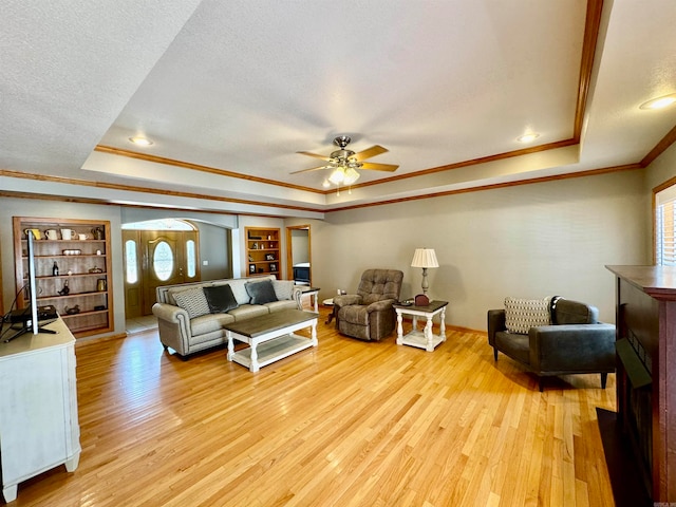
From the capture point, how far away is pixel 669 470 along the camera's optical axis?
114 centimetres

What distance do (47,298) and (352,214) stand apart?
5243mm

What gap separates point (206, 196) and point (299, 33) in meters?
3.66

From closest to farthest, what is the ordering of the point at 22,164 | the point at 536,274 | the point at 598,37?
the point at 598,37 < the point at 22,164 < the point at 536,274

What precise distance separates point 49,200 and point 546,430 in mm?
6539

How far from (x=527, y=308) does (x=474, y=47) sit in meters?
2.87

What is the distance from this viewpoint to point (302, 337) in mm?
4391

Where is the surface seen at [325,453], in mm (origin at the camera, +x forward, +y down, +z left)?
(2020, 1420, 86)

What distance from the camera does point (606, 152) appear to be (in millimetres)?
2795

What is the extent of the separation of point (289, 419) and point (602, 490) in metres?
2.09

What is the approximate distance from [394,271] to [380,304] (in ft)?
2.81

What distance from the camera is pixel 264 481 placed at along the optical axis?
179 cm

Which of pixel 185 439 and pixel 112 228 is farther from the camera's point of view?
pixel 112 228

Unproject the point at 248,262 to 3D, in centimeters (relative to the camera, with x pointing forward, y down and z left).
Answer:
(721, 23, 226)

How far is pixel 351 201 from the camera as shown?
5195 millimetres

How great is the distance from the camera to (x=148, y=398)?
281 cm

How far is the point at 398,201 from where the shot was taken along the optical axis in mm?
5246

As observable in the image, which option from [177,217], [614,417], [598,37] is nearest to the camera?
[598,37]

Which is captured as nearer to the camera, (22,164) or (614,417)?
(614,417)

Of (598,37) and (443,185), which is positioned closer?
(598,37)

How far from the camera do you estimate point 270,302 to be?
16.4 ft

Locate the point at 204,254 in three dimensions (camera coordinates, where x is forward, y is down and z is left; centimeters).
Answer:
(711, 1, 334)

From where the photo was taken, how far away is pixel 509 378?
3041 mm
